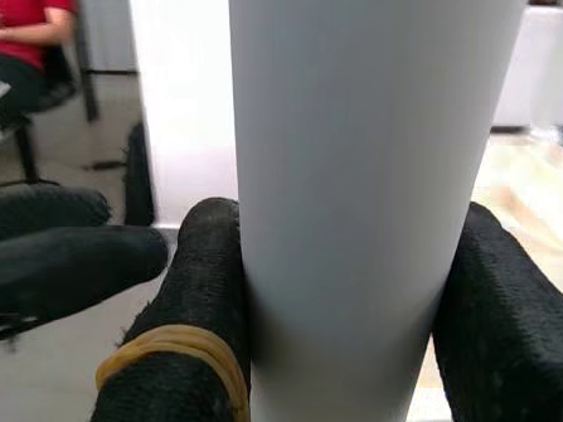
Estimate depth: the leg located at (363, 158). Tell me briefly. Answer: The distance between the lens and the leg located at (363, 158) is 5.8 centimeters.
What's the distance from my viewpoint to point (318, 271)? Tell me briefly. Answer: The z-distance from the camera to point (318, 271) is 6.6 centimeters.
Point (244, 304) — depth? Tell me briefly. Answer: In camera coordinates, point (244, 304) has a depth of 7.9 centimeters.
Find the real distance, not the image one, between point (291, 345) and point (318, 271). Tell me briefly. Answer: The vector from point (291, 345) to point (318, 271) has a length of 1.6 centimeters.
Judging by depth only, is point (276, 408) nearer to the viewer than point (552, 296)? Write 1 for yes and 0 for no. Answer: 0
